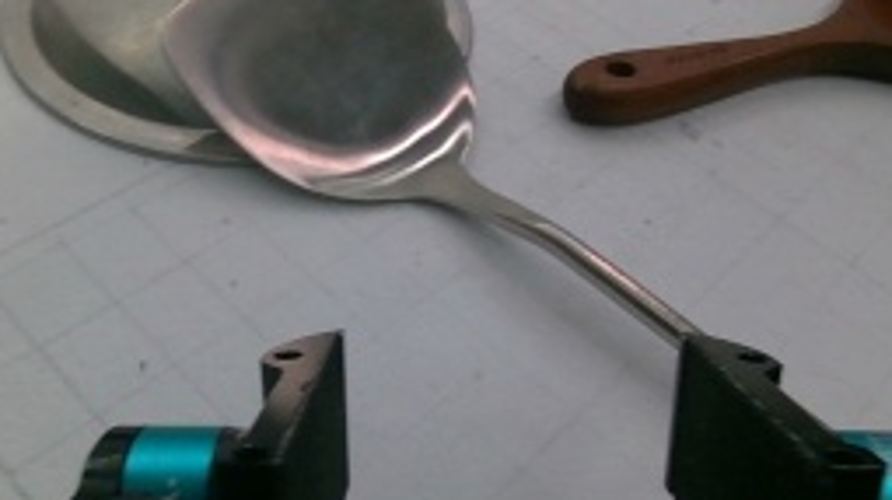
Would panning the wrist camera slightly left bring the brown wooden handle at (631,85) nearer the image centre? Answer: no
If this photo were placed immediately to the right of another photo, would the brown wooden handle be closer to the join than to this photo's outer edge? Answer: no
